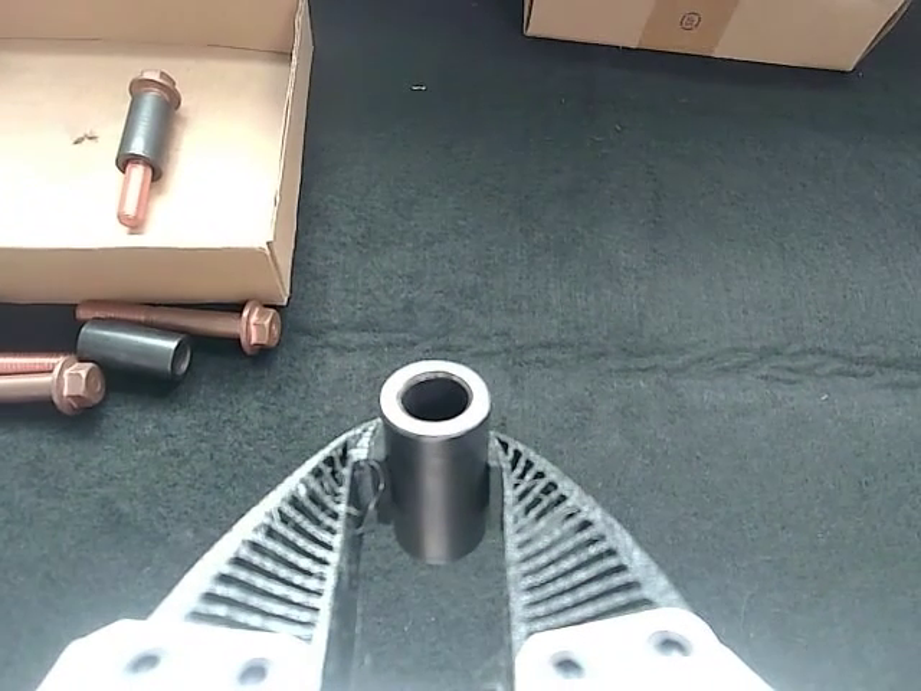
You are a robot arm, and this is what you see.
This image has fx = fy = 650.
Taking its longest dimension, the dark sleeve measures about 4.0 cm.
Width-wise, the dark sleeve comes in at 1.9 cm.
As for the bolt and the dark sleeve, the farther away is the bolt.
The distance separating the bolt at pixel x=180, y=318 and the dark sleeve at pixel x=433, y=461 is roughly 17.7 cm.
